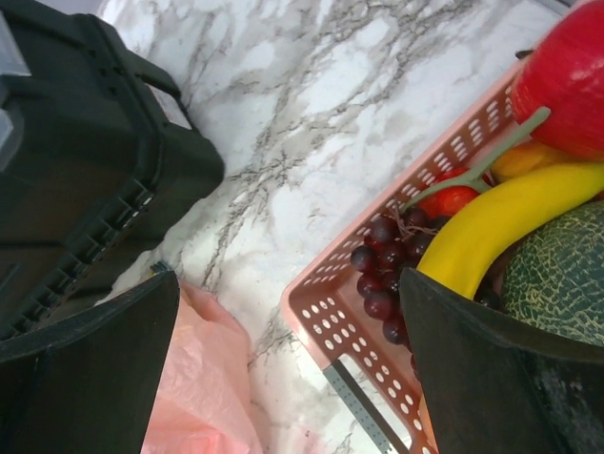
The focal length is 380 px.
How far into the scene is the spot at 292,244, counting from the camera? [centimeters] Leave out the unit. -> 38.1
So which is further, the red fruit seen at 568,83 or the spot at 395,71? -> spot at 395,71
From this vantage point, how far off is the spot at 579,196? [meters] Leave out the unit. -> 0.205
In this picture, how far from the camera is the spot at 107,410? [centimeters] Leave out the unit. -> 9.2
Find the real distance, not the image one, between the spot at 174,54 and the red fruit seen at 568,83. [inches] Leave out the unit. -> 16.7
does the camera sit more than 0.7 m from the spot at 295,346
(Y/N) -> N
